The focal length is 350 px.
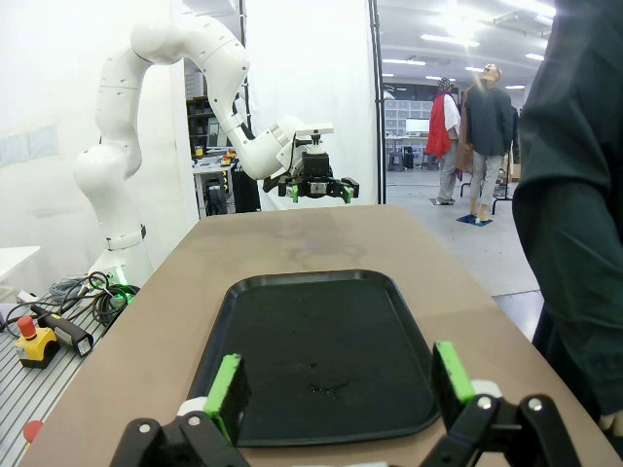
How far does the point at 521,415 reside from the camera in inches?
3.27

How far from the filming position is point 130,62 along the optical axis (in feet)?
2.059

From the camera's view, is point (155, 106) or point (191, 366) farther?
point (155, 106)

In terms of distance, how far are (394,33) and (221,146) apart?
3.152 metres

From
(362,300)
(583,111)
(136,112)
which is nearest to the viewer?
(583,111)

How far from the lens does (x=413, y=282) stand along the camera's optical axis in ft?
1.845

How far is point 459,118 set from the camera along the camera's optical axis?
376.8cm

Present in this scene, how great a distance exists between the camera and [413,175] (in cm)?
619.3

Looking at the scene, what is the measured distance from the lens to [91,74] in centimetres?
151.3

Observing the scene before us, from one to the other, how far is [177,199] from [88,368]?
1.520 metres

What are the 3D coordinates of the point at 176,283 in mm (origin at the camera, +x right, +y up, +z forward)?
(-245, -72, 597)

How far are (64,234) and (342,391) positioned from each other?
7.241ft

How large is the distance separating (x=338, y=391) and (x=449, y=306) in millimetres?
233

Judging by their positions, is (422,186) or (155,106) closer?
(155,106)

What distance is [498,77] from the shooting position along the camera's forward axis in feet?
9.800

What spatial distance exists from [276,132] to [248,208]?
200.6 centimetres

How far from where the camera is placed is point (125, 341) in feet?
1.424

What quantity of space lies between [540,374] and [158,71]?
1.926 metres

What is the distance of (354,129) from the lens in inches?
89.90

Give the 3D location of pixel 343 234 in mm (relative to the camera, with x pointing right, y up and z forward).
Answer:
(72, 21, 788)

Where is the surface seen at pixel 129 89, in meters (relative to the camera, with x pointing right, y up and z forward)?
(-0.413, 0.351, 0.663)

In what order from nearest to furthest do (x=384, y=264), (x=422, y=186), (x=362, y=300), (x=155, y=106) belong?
(x=362, y=300), (x=384, y=264), (x=155, y=106), (x=422, y=186)

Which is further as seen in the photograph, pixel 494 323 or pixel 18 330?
pixel 18 330
